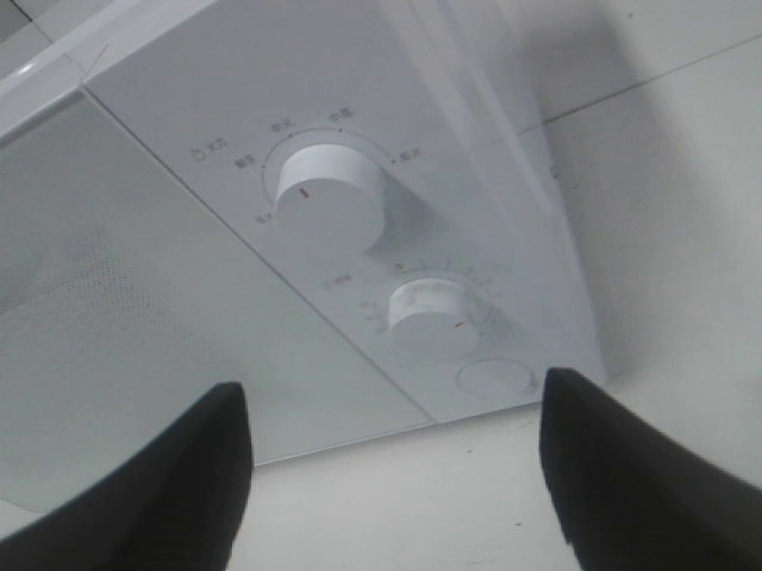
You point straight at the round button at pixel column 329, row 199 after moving 1.5 cm left and 2.6 cm up.
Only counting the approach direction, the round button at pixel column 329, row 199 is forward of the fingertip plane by 7.7 cm.
